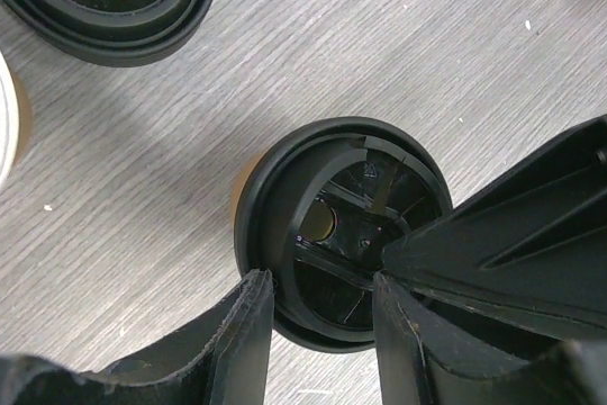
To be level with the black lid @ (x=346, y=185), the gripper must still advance 0.022 m.
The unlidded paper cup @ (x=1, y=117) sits 0.100 m from the gripper's fingertips.
